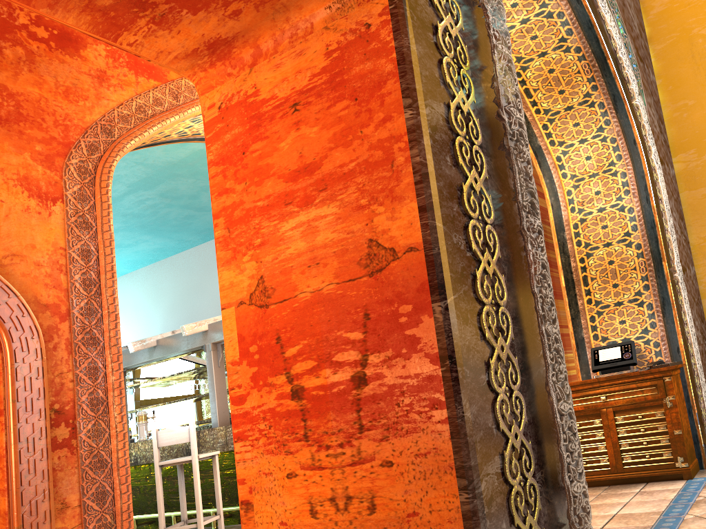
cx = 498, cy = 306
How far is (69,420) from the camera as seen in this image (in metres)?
3.80

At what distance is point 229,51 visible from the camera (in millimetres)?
2485

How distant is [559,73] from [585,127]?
25.7 inches

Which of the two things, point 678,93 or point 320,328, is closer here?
point 320,328

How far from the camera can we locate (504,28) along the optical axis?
9.07 ft

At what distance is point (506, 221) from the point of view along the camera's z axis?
259 cm

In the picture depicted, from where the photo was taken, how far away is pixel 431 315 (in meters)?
2.02

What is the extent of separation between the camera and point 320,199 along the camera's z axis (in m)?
2.28

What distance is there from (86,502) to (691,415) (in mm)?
4978

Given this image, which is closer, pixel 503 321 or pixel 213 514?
pixel 503 321

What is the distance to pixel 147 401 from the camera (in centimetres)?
1057

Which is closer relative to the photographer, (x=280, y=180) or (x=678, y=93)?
(x=280, y=180)

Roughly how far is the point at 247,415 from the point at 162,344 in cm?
679

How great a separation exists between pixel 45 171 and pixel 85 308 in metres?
0.96

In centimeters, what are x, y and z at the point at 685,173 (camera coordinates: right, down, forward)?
(255, -179, 792)

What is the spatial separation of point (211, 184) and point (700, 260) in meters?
6.53

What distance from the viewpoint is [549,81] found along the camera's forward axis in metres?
5.78

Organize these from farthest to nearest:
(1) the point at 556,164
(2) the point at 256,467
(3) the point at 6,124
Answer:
(1) the point at 556,164, (3) the point at 6,124, (2) the point at 256,467

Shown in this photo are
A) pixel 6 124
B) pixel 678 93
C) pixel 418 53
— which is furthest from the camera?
pixel 678 93

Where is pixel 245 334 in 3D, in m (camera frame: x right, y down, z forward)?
(-1.03, 0.12, 2.44)

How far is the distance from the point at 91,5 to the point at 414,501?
2130 millimetres

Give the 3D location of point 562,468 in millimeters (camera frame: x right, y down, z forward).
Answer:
(287, 654, 2366)

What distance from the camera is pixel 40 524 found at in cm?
351
